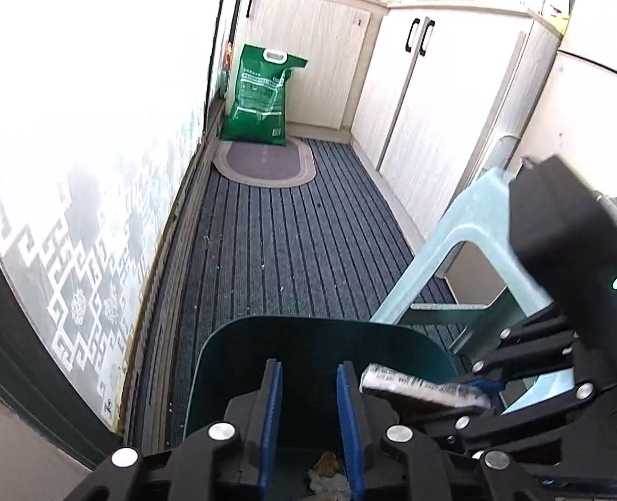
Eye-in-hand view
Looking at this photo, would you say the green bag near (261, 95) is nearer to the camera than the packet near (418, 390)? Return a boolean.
False

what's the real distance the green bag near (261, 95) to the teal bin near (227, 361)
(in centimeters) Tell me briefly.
About 120.0 cm.

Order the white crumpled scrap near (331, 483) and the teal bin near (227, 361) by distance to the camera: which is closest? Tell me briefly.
Pretty sure it's the teal bin.

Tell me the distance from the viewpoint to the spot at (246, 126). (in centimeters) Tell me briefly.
Maybe 125.0 cm.

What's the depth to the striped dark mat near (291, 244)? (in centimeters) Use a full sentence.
The camera is 82.0 cm from the striped dark mat near (291, 244).

